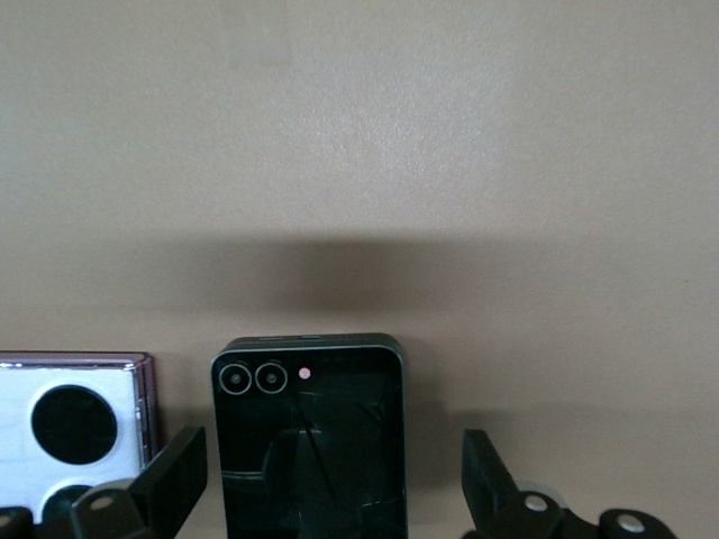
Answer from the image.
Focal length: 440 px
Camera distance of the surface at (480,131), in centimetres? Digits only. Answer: 15.7
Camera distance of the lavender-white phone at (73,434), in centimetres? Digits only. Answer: 16.2
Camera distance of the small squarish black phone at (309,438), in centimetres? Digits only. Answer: 15.6
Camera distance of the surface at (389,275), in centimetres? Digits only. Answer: 16.6
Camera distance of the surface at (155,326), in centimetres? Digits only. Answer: 16.9
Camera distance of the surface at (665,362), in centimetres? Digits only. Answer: 17.1
